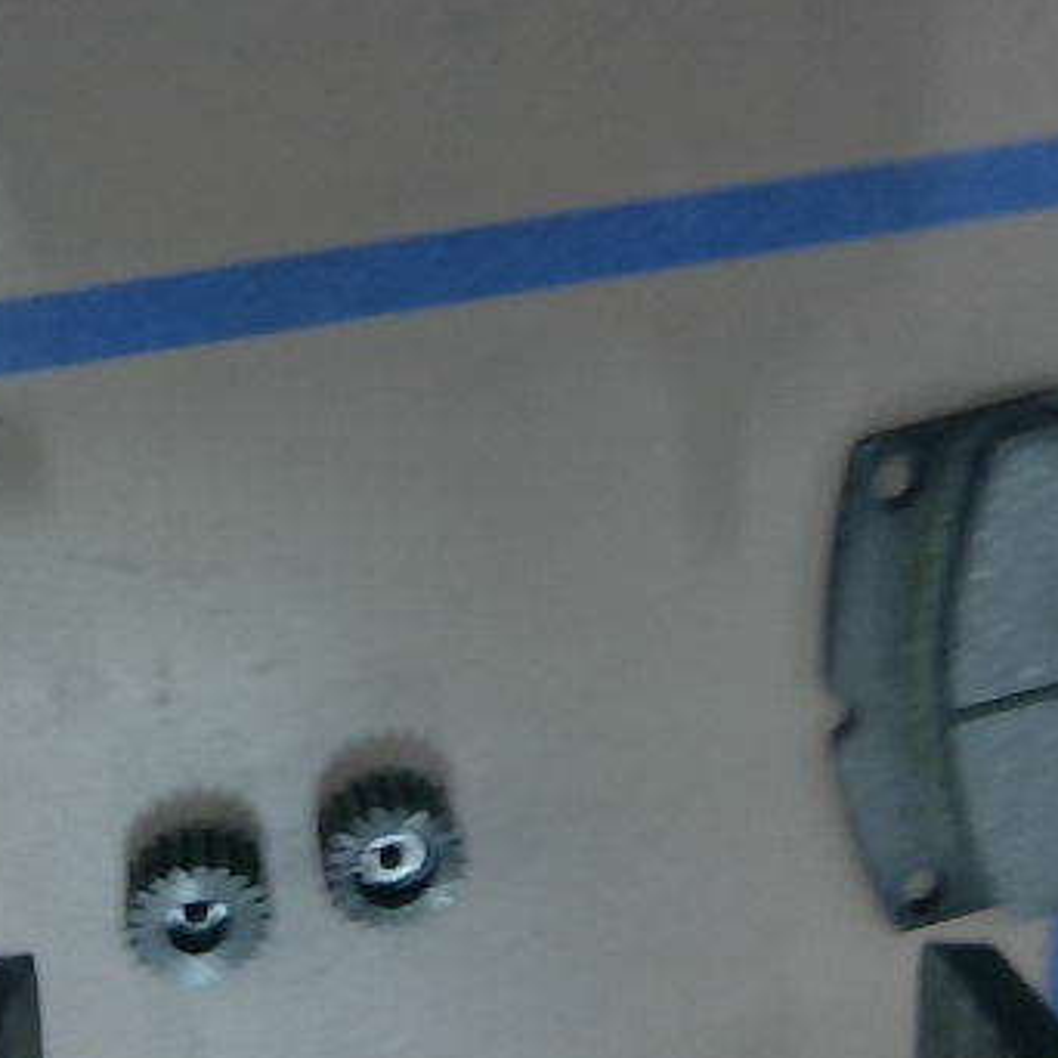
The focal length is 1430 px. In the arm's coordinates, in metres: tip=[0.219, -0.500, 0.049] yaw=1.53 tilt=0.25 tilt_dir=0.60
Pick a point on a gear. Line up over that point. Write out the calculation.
Gear: pixel (394, 849)
Going straight down, the gripper lands at: (382, 731)
Offset right in the image ≈ 0.001 m
Offset up in the image ≈ -0.018 m
Image right, in the arm's axes = (cos(yaw), sin(yaw)) = (cos(1.53), sin(1.53)) = (0.041, 0.999)
Image up, in the arm's axes = (-sin(yaw), cos(yaw)) = (-0.999, 0.041)
Move = offset right × image right + offset up × image up = 0.001 × (0.041, 0.999) + (-0.018) × (-0.999, 0.041) = (0.018, 0.000) m
New position = tip + move = (0.219, -0.500) + (0.018, 0.000) = (0.237, -0.500) m
Length of the move = √(0.018² + 0.000²) = 0.018 m
Lined up to begin with (within 0.02 m)? 0.018 < 0.02, so yes
